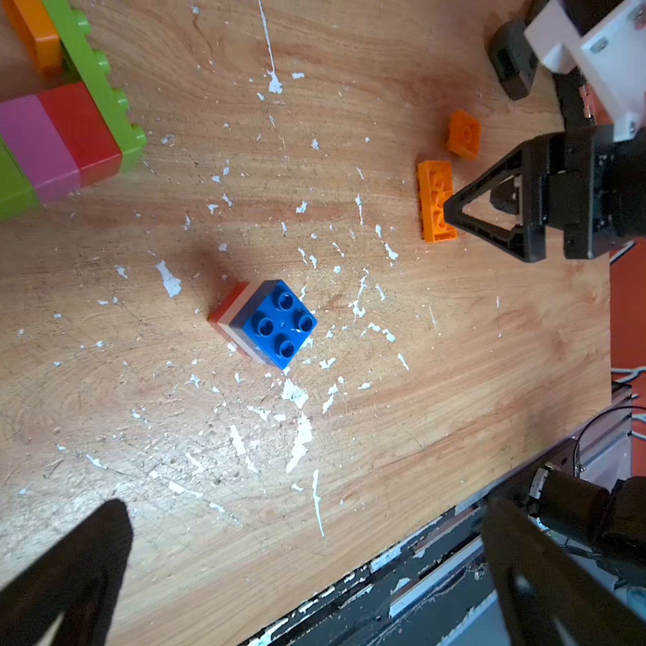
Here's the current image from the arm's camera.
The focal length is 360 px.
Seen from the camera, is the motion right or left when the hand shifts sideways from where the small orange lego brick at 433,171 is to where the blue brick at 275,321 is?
left

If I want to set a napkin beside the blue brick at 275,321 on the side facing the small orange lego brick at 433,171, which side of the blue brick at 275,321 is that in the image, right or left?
right

